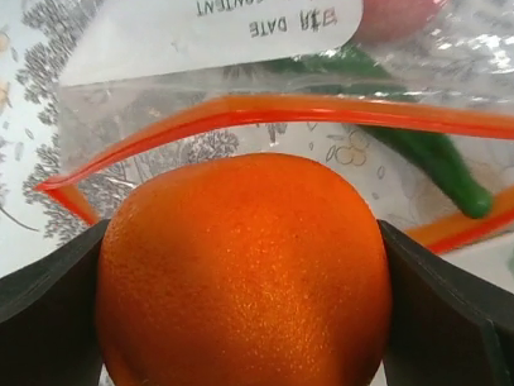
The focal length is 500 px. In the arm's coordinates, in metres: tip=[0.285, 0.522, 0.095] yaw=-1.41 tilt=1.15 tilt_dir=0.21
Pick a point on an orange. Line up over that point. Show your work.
Orange: pixel (243, 315)
Going straight down, the gripper lands at: (245, 232)
Offset right in the image ≈ 0.006 m
Offset up in the image ≈ -0.023 m
Image right, in the arm's axes = (cos(yaw), sin(yaw)) = (cos(-1.41), sin(-1.41)) = (0.160, -0.987)
Image up, in the arm's axes = (-sin(yaw), cos(yaw)) = (0.987, 0.160)
Move = offset right × image right + offset up × image up = 0.006 × (0.160, -0.987) + (-0.023) × (0.987, 0.160) = (-0.022, -0.010) m
Target = tip + move = (0.285, 0.522) + (-0.022, -0.010) = (0.263, 0.512) m
Length of the move = √((-0.022)² + (-0.010)²) = 0.024 m
Lined up already (within 0.02 m)? 0.024 ≥ 0.02, so no
